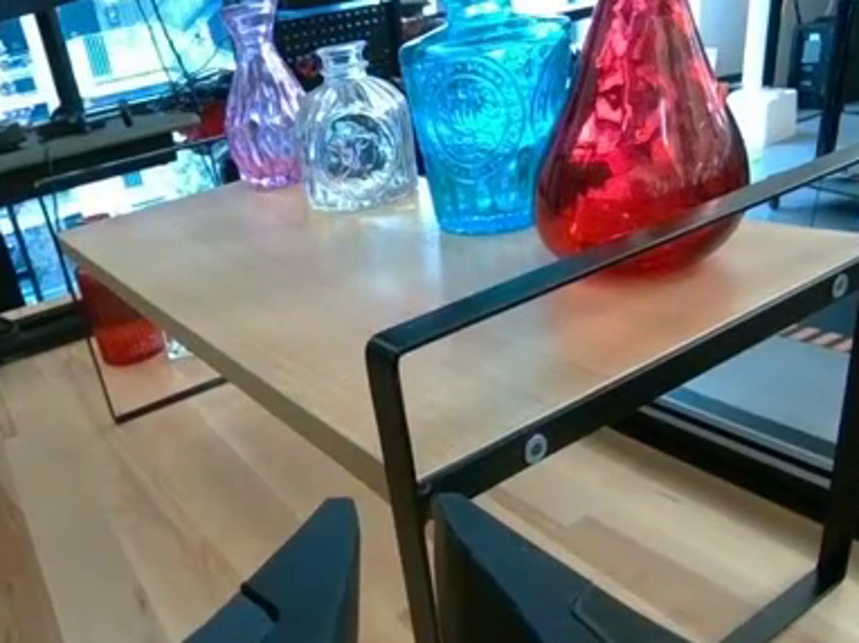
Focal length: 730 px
### Which side of the pink vase at pixel column 264, row 97, right or left, should a spoon go if it must sit between the pink vase at pixel column 264, row 97 and the red vase at pixel column 644, row 160 in the picture?
Right

### Which way does the red vase at pixel column 644, row 160 slide in the picture if it's pulled toward the pink vase at pixel column 264, row 97, left or right?
Left

